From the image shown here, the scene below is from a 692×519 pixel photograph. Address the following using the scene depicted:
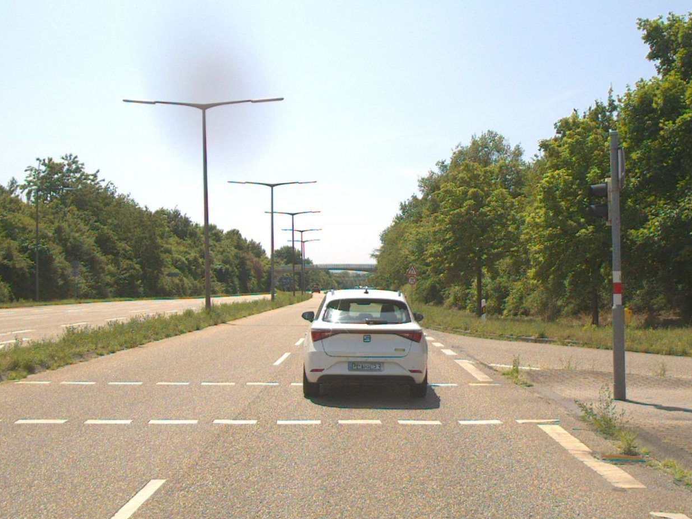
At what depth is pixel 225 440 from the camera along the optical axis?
29.3 feet

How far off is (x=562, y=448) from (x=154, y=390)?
6627mm

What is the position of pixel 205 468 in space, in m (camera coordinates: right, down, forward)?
(-1.18, 1.67, 7.65)

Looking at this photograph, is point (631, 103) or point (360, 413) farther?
point (631, 103)

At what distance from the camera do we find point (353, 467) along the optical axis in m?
7.60

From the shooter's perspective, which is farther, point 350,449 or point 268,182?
point 268,182

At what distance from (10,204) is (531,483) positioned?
7653 cm

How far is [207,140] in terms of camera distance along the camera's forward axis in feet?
129

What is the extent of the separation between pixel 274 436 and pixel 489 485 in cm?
292

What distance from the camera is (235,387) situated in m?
13.6

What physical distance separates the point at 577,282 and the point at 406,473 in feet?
89.4

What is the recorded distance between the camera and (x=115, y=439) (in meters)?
8.98

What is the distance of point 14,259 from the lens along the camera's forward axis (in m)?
69.4

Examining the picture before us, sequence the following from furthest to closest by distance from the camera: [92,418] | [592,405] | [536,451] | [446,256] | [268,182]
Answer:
[268,182], [446,256], [592,405], [92,418], [536,451]

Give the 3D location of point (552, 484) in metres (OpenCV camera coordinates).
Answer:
(1.62, 1.68, 7.08)

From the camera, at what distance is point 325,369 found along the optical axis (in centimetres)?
1148

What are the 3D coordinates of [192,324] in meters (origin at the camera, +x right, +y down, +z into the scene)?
(-5.13, 2.07, 30.63)

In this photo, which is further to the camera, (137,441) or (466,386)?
(466,386)

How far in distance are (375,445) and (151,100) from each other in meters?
32.8

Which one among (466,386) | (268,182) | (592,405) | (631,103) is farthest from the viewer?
(268,182)

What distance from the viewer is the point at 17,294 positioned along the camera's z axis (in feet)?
230

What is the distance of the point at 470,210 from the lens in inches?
1606

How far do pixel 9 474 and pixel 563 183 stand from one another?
92.7 ft
